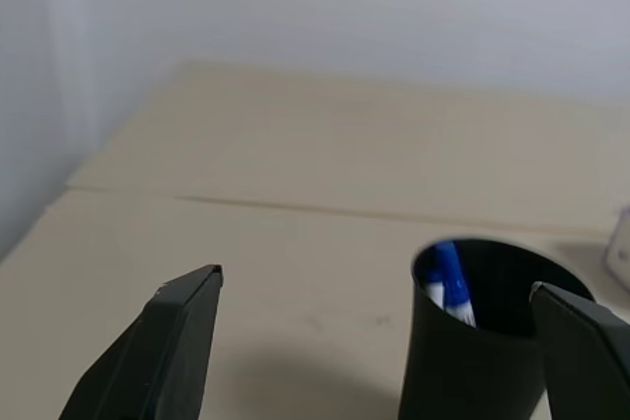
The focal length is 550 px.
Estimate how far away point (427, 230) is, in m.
0.553
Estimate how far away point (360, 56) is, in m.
1.070
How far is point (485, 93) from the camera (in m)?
1.052
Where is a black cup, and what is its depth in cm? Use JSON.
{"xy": [471, 368], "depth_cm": 23.5}
